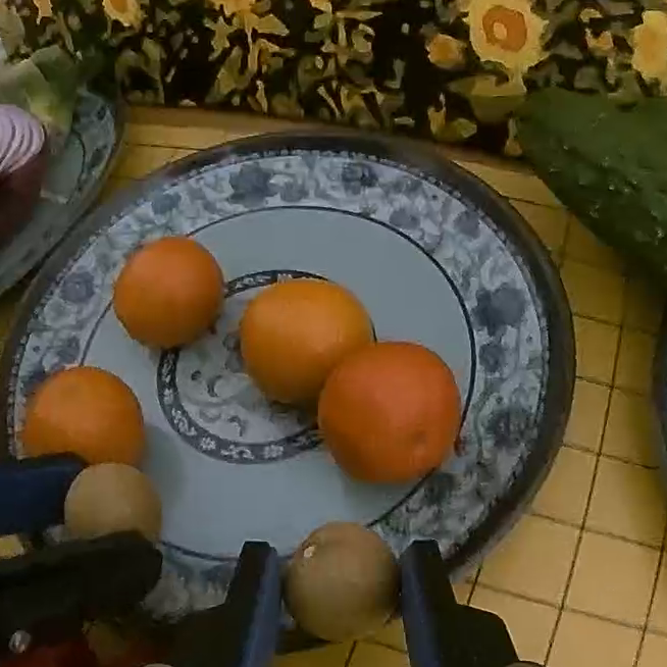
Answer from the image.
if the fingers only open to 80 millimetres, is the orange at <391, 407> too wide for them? nope
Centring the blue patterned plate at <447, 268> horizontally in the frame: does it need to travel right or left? left
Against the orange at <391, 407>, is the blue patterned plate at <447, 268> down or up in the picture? up
